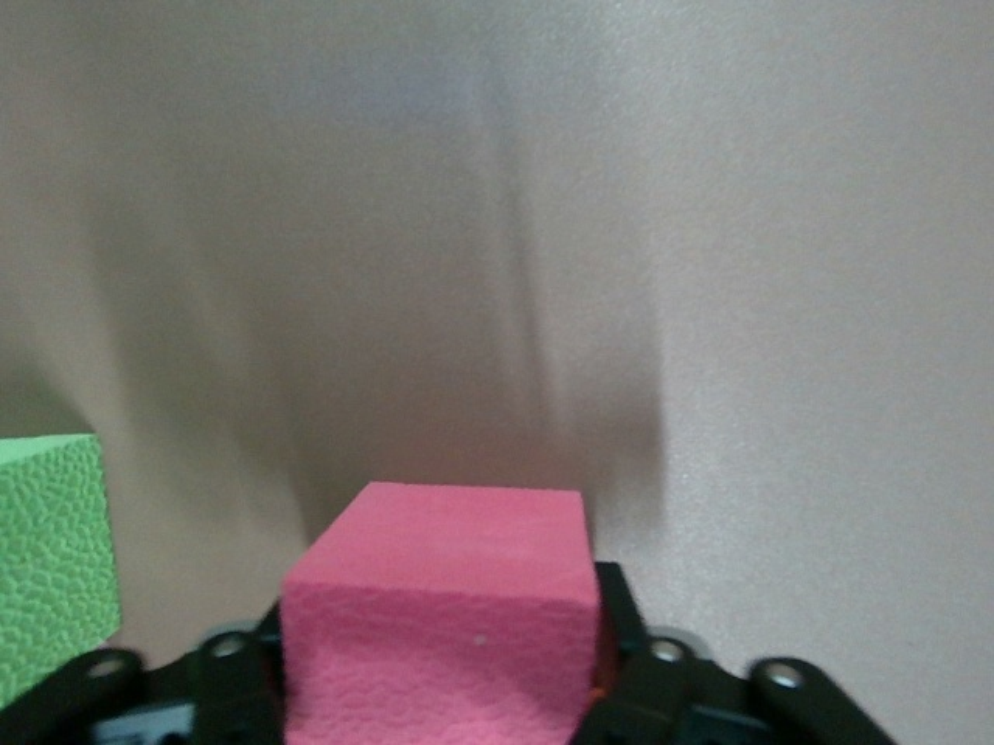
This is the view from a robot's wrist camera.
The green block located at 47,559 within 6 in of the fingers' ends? yes
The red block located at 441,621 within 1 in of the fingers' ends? no
